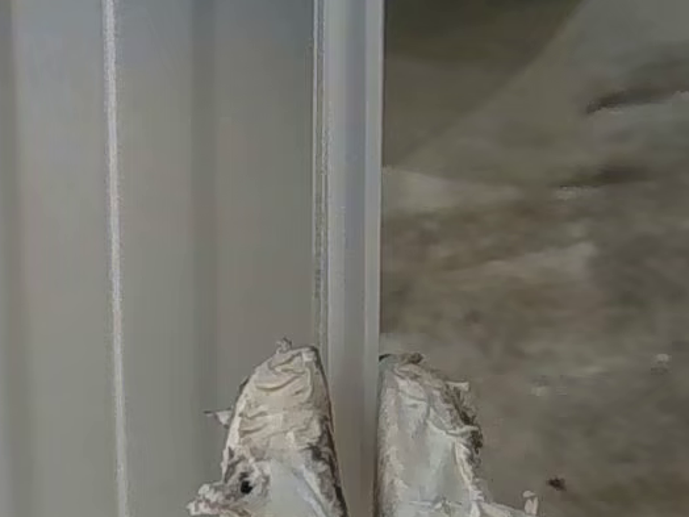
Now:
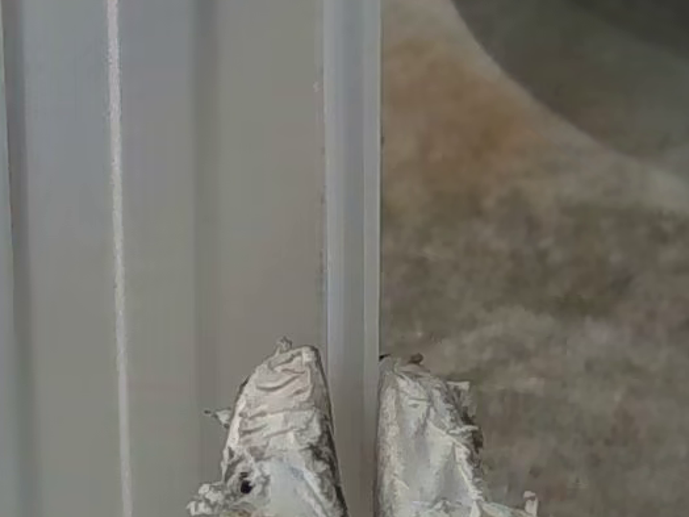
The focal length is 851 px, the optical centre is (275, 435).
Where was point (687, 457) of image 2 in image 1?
[497, 447]
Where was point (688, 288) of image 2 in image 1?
[462, 283]
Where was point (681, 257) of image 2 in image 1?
[449, 253]
